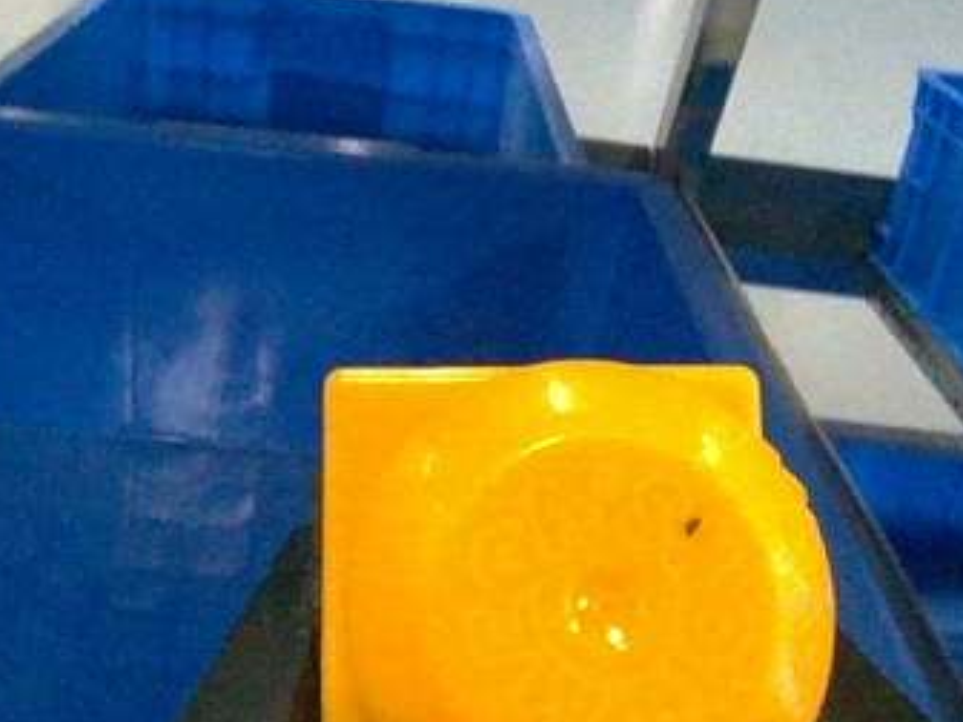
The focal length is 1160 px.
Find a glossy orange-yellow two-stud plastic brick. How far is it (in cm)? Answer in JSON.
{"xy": [583, 588], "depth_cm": 6.6}
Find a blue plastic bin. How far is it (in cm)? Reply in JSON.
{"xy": [167, 47], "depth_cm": 96.9}
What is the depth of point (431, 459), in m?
0.072
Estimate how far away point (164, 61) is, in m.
0.975
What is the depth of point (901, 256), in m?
0.948
